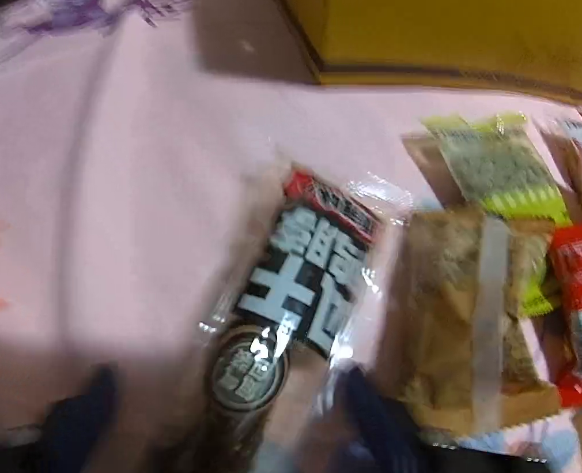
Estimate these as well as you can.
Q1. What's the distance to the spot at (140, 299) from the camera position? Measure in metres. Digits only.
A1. 0.129

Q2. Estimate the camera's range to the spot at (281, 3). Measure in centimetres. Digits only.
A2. 21.2

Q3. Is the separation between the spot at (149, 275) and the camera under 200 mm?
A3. Yep

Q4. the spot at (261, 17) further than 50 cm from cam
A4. Nope

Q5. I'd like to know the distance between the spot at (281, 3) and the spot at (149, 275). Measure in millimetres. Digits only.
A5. 205

